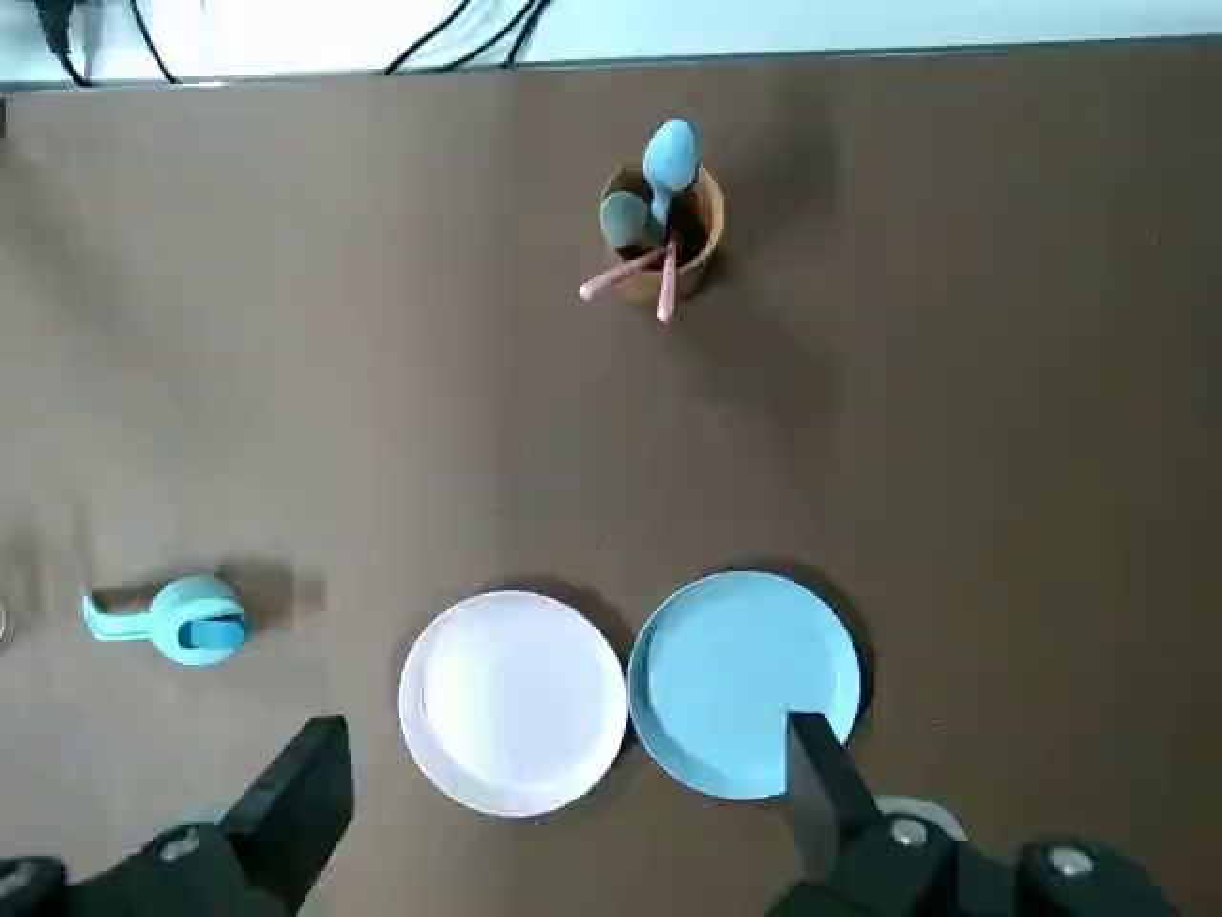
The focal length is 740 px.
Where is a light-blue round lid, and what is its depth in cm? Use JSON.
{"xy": [745, 648], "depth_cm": 59.4}
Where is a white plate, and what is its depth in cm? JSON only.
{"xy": [510, 686], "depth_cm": 60.2}
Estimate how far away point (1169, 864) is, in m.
0.591
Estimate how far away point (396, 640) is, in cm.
60.7
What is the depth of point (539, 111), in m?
0.584
